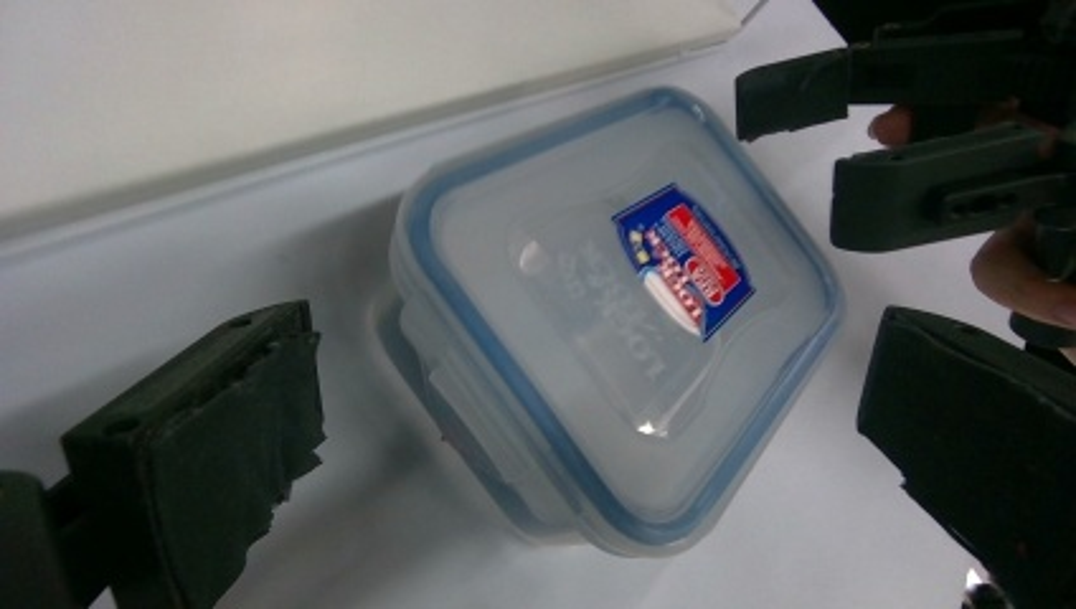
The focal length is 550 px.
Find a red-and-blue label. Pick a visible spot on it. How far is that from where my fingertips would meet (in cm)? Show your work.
Where the fingertips would meet: pixel (588, 336), depth ≈ 11.2 cm
Red-and-blue label: pixel (686, 260), depth ≈ 13.6 cm
Forward = object depth - fingertip depth = 13.6 - 11.2 = 2.4 cm
Right of the fingertips ≈ 2.7 cm
Down from the fingertips ≈ -1.7 cm
Total distance = √(forward² + right² + down²) = √(2.4² + 2.7² + (-1.7)²) = 4.0 cm
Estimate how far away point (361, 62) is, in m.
0.163
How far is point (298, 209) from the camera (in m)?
0.149
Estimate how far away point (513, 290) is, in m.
0.108
